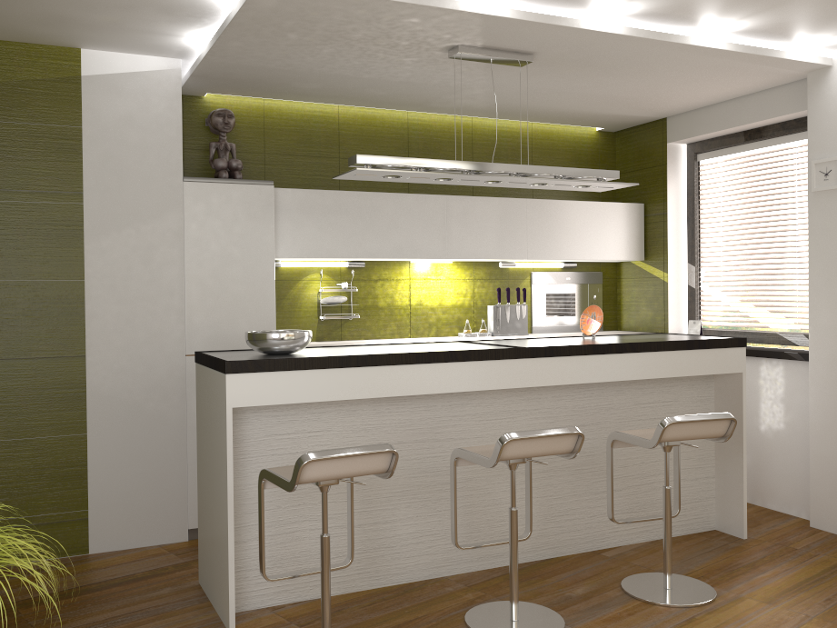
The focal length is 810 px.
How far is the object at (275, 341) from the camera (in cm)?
377.6
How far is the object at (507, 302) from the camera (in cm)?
584.3
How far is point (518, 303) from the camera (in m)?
5.872
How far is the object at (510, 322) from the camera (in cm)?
589.3
